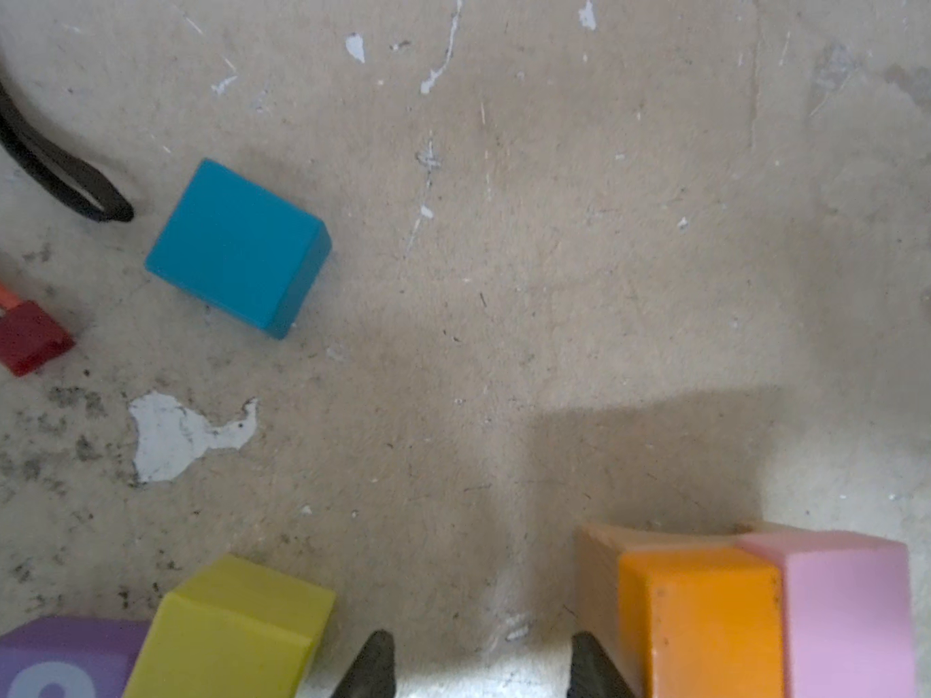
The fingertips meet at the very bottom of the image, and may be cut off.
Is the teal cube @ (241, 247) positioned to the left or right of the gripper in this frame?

Left

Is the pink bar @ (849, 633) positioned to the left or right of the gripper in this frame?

Right

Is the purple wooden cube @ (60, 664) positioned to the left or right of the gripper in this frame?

Left

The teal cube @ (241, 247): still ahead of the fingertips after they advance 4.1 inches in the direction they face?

No

